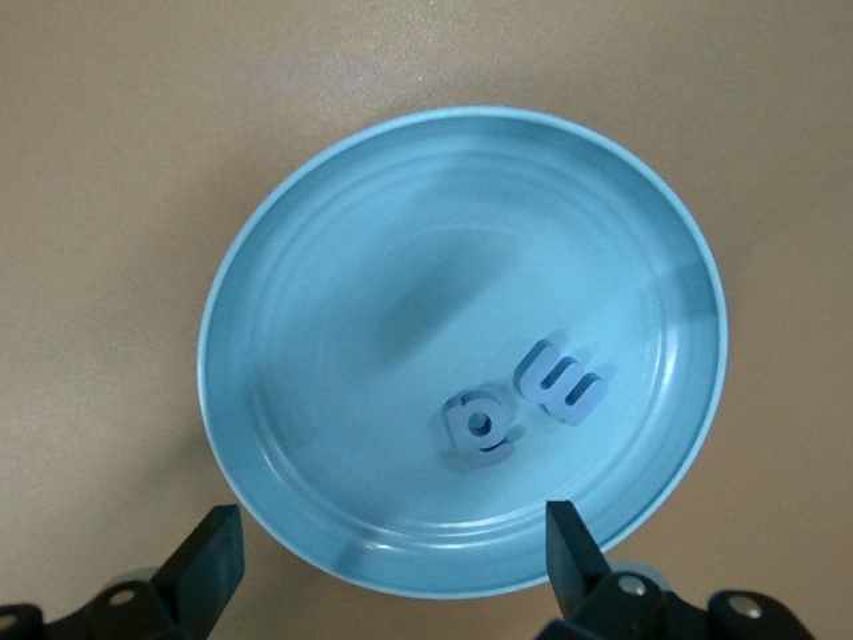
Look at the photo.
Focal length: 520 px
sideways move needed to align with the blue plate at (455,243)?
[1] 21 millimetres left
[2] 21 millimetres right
[2] 21 millimetres right
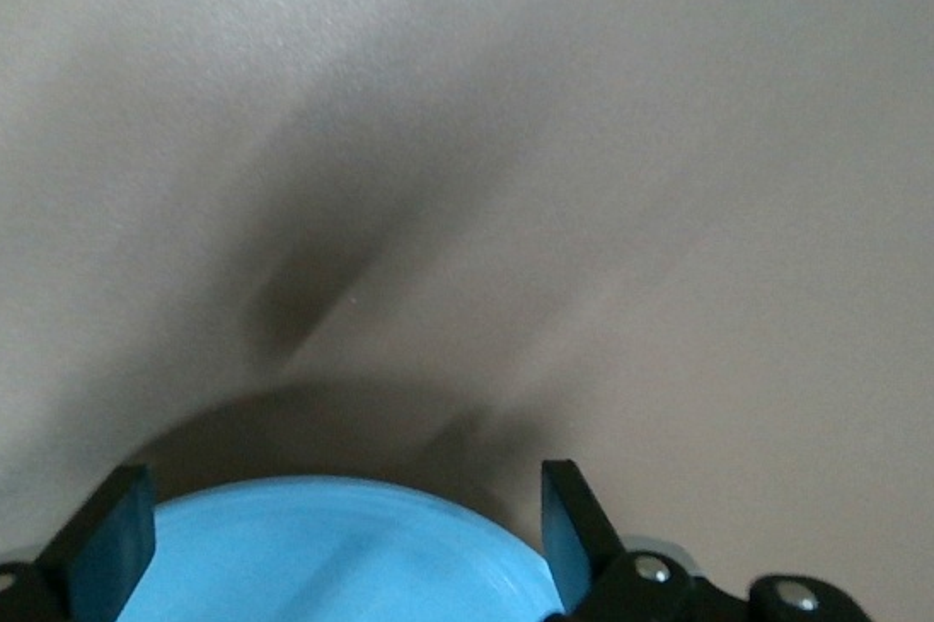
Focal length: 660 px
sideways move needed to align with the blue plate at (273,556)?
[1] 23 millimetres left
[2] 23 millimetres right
[1] 23 millimetres left
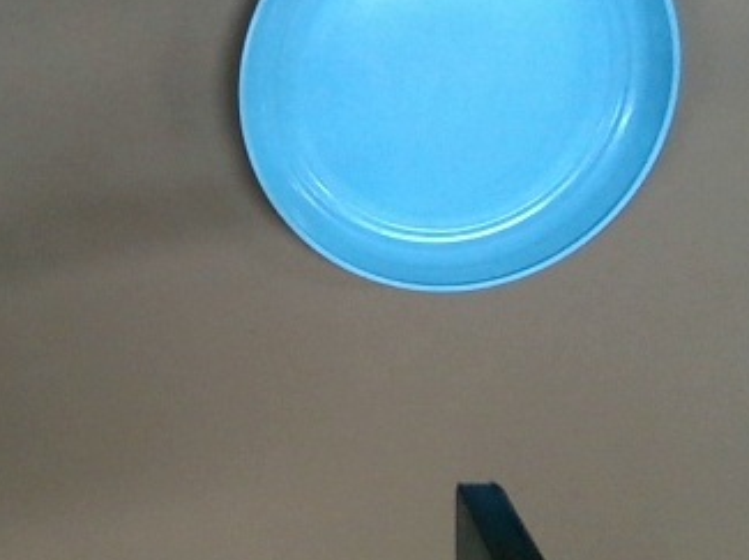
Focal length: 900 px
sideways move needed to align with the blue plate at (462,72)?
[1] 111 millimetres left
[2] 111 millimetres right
[2] 111 millimetres right
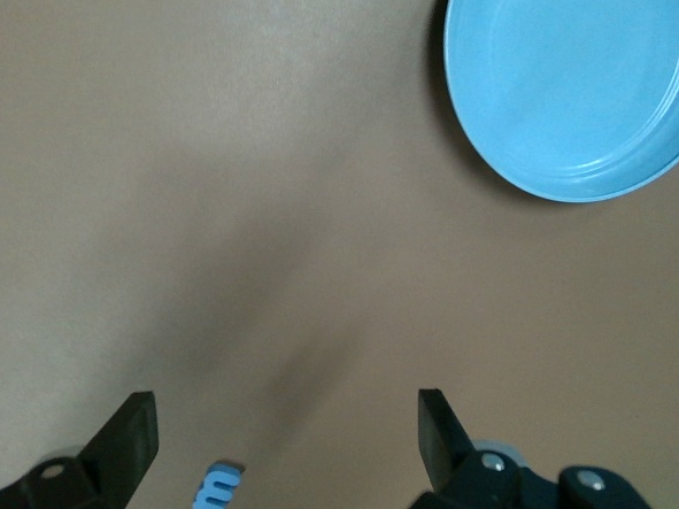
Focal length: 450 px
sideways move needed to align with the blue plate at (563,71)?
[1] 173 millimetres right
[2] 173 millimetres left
[1] 173 millimetres right
